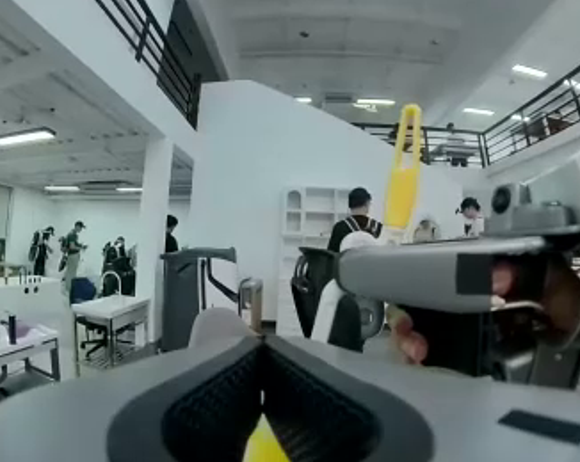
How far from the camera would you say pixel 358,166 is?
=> 3.699 m
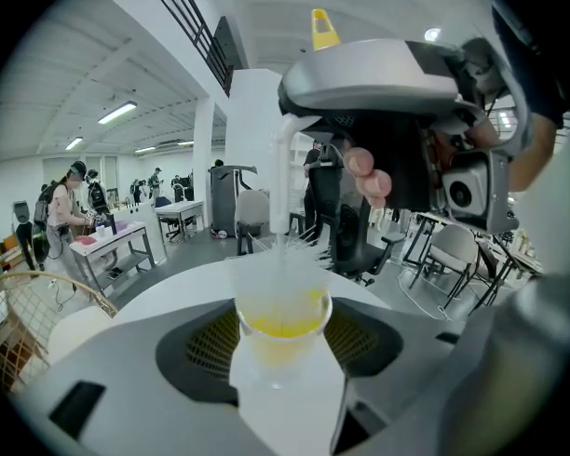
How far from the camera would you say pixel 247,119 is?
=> 2.649 m
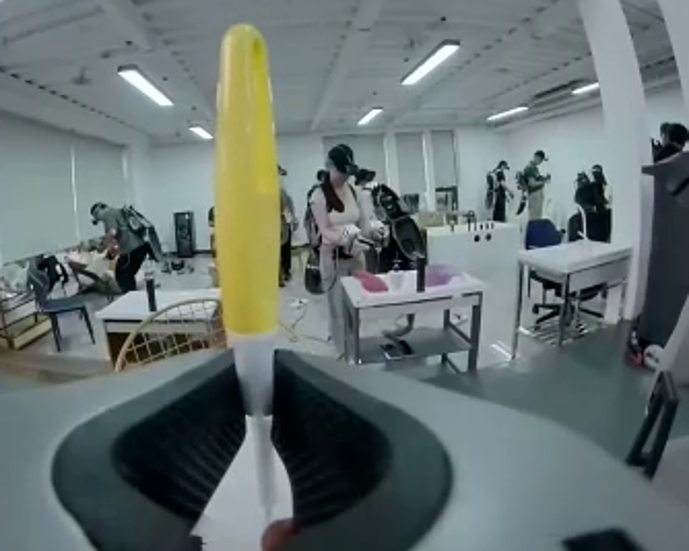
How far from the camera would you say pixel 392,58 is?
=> 3.294 m
